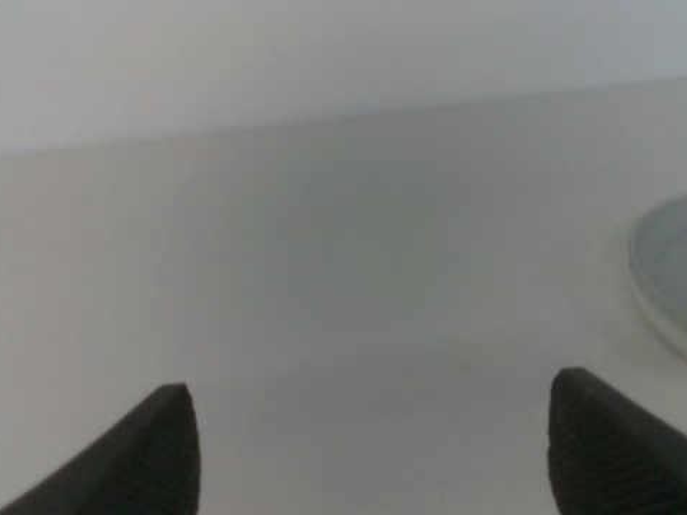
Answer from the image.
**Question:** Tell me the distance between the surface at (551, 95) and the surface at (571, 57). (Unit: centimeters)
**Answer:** Best guess: 3.9 cm.

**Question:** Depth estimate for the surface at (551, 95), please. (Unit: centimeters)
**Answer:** Roughly 64.8 cm.

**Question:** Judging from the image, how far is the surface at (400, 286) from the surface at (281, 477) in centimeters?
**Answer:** Straight line: 15.0 cm.

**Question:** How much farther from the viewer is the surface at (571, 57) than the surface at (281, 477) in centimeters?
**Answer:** 33.3 cm farther.

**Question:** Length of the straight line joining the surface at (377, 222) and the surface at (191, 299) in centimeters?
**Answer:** My estimate is 14.3 cm.

